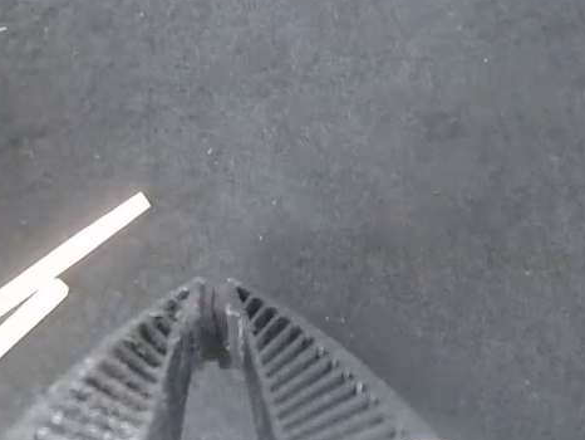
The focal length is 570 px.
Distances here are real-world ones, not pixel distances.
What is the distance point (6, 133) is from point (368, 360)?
0.115 m

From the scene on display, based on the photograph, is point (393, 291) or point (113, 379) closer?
point (113, 379)

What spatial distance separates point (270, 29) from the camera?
16.0 cm

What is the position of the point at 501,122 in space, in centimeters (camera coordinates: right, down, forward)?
(5.7, -2.6, 15.9)

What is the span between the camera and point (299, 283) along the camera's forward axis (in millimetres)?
150

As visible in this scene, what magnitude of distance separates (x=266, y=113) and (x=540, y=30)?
0.079 meters

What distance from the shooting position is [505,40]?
6.37 inches

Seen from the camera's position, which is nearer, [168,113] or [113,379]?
[113,379]

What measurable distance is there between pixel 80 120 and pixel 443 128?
9.9cm

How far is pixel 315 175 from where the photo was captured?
0.507ft

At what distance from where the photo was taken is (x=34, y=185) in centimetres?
15.1

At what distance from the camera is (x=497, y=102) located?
0.159 metres

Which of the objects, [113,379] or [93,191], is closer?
[113,379]

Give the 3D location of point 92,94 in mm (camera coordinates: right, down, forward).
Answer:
(-55, -35, 155)

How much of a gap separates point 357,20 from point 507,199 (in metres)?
0.064

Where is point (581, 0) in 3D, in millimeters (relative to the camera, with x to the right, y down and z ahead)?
(81, -61, 164)

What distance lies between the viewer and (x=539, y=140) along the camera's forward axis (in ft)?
0.519

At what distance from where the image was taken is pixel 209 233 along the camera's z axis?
15.1cm

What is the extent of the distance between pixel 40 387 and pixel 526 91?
151mm

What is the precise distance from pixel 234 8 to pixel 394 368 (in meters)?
0.107

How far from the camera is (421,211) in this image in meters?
0.154
